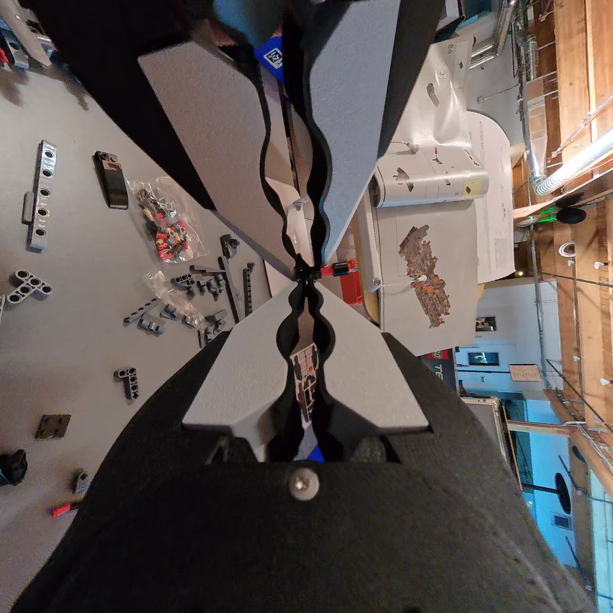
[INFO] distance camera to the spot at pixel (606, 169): 3622 mm
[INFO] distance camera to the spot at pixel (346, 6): 62 mm
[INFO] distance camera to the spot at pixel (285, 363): 81 mm
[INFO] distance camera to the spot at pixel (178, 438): 61 mm
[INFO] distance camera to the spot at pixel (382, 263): 389 mm
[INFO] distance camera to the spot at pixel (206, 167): 79 mm
